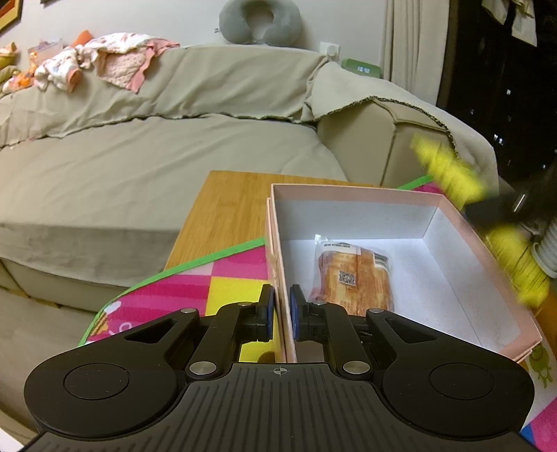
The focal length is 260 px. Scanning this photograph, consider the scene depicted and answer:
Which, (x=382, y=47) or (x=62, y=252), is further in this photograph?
(x=382, y=47)

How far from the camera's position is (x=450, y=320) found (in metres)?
0.190

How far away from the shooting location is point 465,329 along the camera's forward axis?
0.179 m

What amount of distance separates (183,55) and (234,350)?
98.9 cm

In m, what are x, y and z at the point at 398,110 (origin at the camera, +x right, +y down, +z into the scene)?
(0.197, -0.197, 0.368)

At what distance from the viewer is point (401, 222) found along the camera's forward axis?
0.248m

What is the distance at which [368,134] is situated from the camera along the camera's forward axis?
44.9cm

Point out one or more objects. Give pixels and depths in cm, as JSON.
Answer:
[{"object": "wooden table", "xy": [226, 205], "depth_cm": 32.6}, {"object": "open pink box", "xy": [366, 190], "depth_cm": 22.2}, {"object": "colourful play mat", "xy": [209, 289], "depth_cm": 21.1}, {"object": "orange bread packet", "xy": [352, 278], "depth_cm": 19.1}, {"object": "beige covered sofa", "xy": [139, 156], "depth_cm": 55.3}]

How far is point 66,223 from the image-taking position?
39.5 cm

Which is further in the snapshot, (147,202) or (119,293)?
(119,293)

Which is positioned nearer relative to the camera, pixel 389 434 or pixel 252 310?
pixel 389 434

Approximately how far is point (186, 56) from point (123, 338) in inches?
38.50

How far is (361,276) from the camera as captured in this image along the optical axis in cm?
19.4

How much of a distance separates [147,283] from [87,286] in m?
0.456

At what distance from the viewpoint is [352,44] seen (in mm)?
919

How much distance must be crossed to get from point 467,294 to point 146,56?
3.507ft

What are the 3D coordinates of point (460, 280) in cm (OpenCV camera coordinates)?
(17.6, 5.0, 20.7)

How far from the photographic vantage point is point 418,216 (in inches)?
9.70
